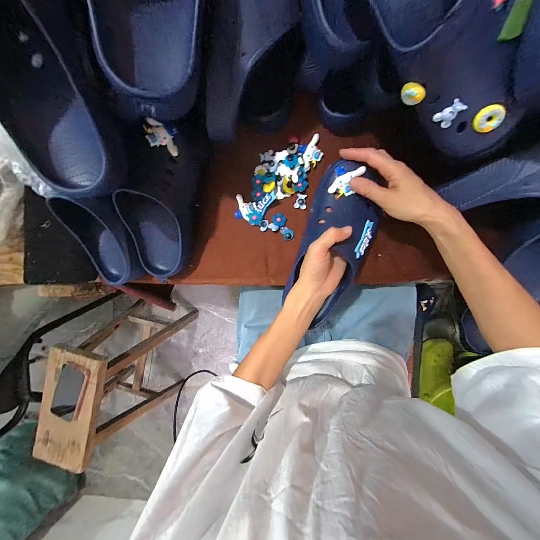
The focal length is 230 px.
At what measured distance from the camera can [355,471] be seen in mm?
205

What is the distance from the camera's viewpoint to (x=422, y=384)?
78.5cm

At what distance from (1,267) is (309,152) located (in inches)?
26.80

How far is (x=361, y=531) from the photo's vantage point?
15.6 centimetres

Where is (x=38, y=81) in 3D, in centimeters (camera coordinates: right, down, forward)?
(-23.4, -19.1, 23.0)

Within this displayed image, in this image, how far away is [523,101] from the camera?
0.728 feet

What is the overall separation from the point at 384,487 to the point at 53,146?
17.99 inches

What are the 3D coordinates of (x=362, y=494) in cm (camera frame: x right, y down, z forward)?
(7.5, 18.1, 18.3)

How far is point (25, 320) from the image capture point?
0.712 meters

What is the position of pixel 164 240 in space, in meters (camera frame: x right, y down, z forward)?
(-0.185, -0.053, 0.401)

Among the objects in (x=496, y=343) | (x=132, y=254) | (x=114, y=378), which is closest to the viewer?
(x=496, y=343)

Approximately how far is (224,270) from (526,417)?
1.432 ft

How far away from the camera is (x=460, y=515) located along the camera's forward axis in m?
0.179

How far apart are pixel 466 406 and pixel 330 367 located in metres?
0.191

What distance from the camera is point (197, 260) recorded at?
0.438 meters

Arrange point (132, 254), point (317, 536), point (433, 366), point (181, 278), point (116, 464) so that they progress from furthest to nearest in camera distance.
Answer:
point (116, 464) → point (433, 366) → point (181, 278) → point (132, 254) → point (317, 536)

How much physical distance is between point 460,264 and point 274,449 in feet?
1.019

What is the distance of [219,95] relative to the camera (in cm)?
28.9

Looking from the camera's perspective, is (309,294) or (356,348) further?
(356,348)

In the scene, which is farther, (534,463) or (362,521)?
(534,463)

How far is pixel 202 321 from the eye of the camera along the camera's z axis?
1143 millimetres

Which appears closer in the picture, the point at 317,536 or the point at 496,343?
the point at 317,536

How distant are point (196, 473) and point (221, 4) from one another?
0.478m
